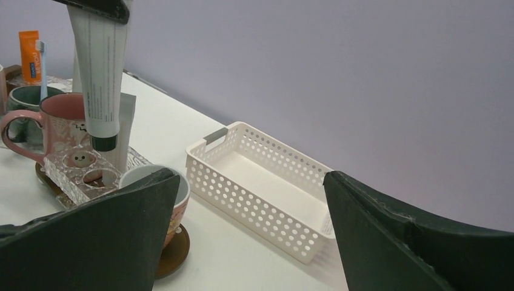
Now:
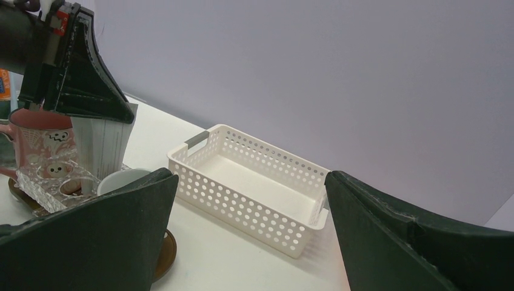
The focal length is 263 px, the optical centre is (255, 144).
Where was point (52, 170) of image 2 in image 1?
[76, 158]
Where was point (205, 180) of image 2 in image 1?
[222, 178]
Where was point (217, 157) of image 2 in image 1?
[233, 154]
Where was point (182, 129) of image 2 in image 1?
[202, 124]
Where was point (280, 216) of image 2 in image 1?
[294, 221]
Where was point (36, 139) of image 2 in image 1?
[63, 128]
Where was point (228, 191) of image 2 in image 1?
[243, 192]
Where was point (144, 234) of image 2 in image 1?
on the gripper
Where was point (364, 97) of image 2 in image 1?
[389, 104]
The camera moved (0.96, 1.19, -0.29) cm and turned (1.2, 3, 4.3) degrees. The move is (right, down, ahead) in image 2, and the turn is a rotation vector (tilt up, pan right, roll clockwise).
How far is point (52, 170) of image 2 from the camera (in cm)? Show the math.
Same point in image 1: (76, 158)
Lens distortion: small
Corrected for the turn = (76, 158) rotated by (-1.2, -3, -4.3) degrees = (57, 179)
Shift in y = 179 - 170 = 9 px, too small to triangulate
Estimated depth ≈ 33.4 cm
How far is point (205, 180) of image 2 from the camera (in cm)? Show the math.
Same point in image 1: (222, 178)
Lens distortion: small
Corrected for the turn = (222, 178) rotated by (-1.2, -3, -4.3) degrees = (211, 187)
Shift in y = 187 - 180 = 7 px, too small to triangulate
Estimated depth ≈ 44.7 cm
